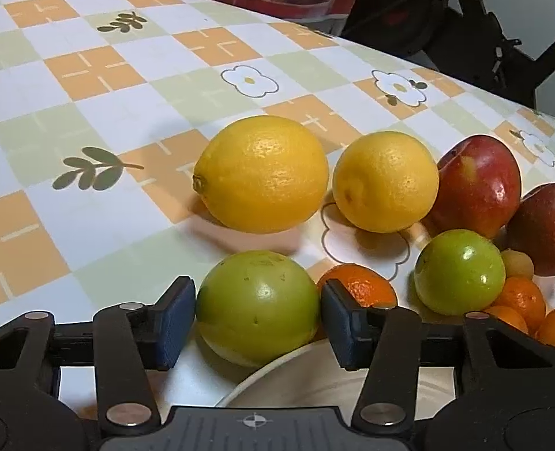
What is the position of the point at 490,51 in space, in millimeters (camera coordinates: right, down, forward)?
(586, -457, 1005)

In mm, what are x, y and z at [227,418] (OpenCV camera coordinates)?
(-8, 31, 63)

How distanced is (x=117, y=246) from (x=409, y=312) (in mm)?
134

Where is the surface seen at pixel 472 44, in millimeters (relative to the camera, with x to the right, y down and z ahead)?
(581, -517, 1097)

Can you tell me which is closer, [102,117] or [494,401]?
[494,401]

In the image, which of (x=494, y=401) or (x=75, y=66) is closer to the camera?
(x=494, y=401)

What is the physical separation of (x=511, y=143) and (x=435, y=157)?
0.135 meters

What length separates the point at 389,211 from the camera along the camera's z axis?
216 millimetres

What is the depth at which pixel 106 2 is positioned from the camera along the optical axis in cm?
32.6

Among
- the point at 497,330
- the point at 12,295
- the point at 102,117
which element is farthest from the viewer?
the point at 102,117

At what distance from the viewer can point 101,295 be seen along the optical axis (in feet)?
0.560

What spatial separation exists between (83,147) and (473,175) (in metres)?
0.220

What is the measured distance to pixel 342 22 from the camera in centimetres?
125.1

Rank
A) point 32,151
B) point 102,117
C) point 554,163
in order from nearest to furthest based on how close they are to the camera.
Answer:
point 32,151 → point 102,117 → point 554,163

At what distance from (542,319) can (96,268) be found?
0.778 feet

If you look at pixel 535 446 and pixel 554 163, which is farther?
pixel 554 163

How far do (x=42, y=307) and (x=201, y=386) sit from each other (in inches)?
2.84

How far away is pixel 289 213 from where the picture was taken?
7.76 inches

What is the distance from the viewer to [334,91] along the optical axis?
33.3cm

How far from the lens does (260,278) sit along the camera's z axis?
0.480 ft

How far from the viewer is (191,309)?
143 millimetres

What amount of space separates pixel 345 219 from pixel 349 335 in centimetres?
13.9

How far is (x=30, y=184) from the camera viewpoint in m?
0.190
